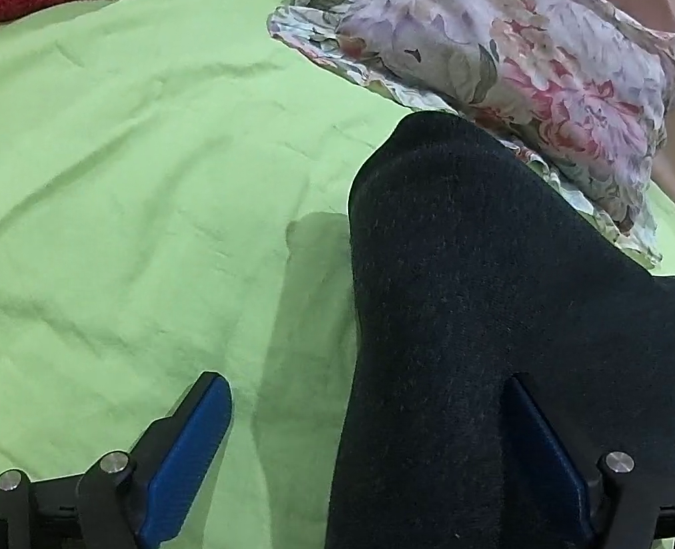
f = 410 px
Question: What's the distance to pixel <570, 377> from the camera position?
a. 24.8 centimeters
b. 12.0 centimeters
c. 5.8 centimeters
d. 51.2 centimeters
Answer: b

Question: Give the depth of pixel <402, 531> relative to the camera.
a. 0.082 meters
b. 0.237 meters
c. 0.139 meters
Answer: a

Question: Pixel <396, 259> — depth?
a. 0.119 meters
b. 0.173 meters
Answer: a

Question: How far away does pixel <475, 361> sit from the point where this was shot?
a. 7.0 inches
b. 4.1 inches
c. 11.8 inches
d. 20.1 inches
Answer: b

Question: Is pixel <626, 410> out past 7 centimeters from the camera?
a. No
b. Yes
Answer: b

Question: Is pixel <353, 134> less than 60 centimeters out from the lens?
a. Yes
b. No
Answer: a

